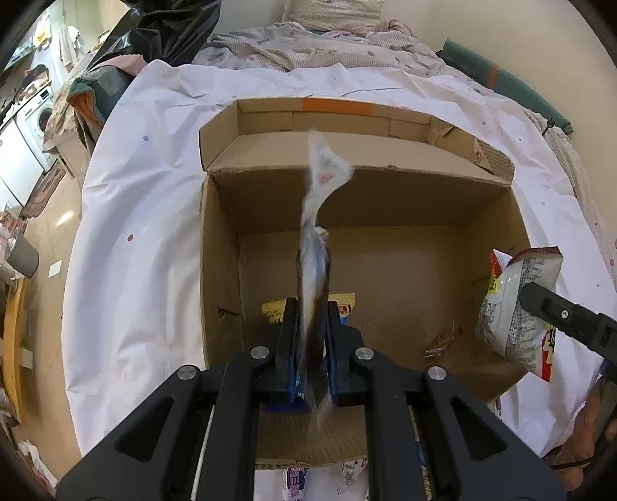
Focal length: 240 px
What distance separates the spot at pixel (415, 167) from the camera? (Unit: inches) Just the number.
6.2

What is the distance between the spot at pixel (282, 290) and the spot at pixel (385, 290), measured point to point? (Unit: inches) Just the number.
4.0

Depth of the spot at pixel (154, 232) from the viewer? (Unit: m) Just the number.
0.251

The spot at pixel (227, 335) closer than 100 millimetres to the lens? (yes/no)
No

